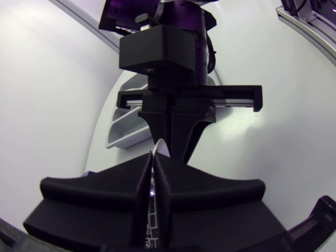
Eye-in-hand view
i need the depth for the spot at [121, 96]
[centimetres] Answer in JSON. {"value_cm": 18.8}
For this photo, is the spot at [133, 98] or the spot at [245, 6] closer to the camera? Answer in JSON. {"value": "spot at [133, 98]"}
How far does the spot at [82, 57] lie from the point of view of this shot in centimetres? Answer in JSON. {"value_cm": 84.0}
Compare the silver drawer organizer @ [118, 129] with the spot at [88, 122]: which one is closer to the camera? Answer in JSON. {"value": "silver drawer organizer @ [118, 129]"}
Not the pixel distance, the real one: how far is the silver drawer organizer @ [118, 129] from the spot at [82, 57] in centimetres? Answer in JSON. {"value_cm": 68.8}
So how far away from us is the spot at [131, 123] in this picture in centimetres? Answer in JSON. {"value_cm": 48.5}
